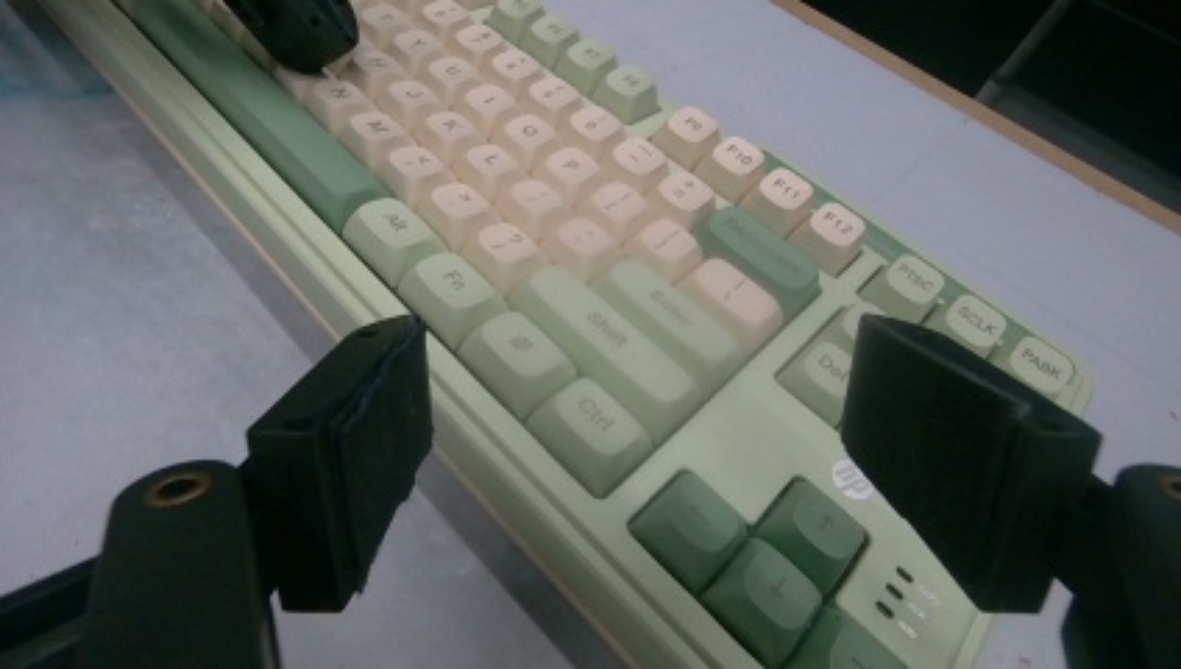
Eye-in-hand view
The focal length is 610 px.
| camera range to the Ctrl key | 126 mm |
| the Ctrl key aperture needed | 22 mm |
